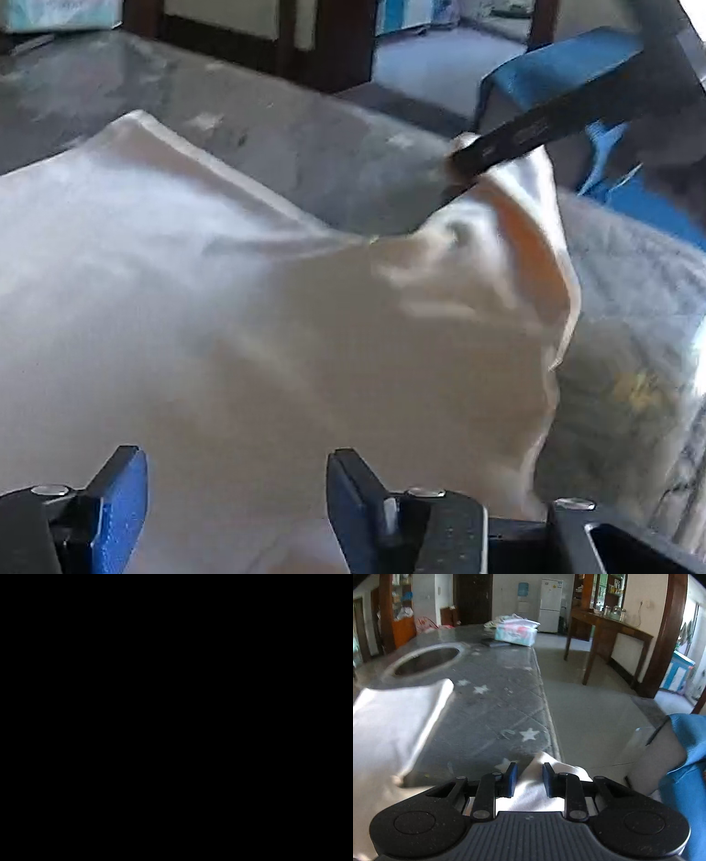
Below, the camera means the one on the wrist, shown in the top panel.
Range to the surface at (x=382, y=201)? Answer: It's about 39.9 centimetres away.
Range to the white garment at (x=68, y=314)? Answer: It's about 27.4 centimetres away.
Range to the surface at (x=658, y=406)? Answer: It's about 28.0 centimetres away.
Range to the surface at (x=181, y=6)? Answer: It's about 262.2 centimetres away.
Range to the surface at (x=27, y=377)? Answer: It's about 24.0 centimetres away.
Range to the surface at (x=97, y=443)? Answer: It's about 22.0 centimetres away.
